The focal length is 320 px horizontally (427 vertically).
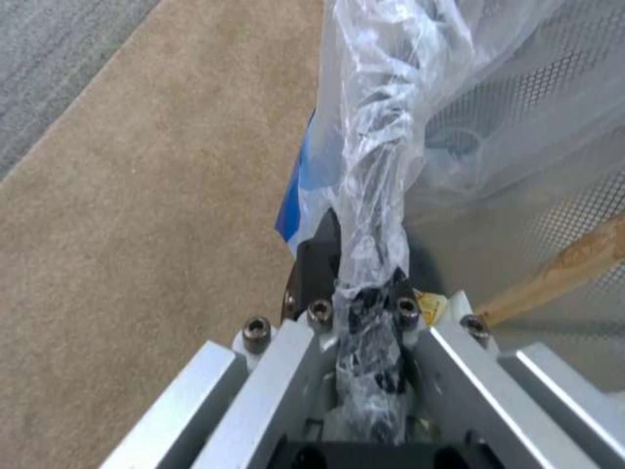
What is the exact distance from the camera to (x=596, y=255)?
183 millimetres

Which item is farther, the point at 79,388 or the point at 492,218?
the point at 79,388

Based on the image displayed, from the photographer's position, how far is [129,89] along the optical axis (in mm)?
526

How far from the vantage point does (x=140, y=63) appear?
0.551 metres

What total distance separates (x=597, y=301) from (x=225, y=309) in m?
0.363

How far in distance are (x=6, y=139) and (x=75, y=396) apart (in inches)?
13.06

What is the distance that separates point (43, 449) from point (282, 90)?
0.498m

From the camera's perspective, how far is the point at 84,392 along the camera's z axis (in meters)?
0.352

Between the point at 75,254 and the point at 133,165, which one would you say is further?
the point at 133,165

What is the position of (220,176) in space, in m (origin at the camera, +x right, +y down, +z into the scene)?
(-0.143, -0.069, 0.485)

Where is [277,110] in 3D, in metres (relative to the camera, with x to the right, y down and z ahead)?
(-0.063, -0.166, 0.552)

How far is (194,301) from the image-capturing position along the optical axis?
1.337 ft

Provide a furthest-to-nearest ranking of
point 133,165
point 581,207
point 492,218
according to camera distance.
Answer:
1. point 133,165
2. point 492,218
3. point 581,207

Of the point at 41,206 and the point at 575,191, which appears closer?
the point at 575,191

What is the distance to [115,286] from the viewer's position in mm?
401

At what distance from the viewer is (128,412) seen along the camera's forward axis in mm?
351

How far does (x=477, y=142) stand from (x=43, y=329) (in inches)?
18.81

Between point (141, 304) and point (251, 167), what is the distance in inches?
8.48

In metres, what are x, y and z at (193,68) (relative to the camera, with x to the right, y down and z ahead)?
(-0.216, -0.228, 0.564)

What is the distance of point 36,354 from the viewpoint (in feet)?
1.181

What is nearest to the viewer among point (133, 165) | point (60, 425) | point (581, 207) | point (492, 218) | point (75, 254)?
point (581, 207)

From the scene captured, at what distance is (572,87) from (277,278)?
1.122 feet

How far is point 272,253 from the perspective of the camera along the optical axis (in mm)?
448
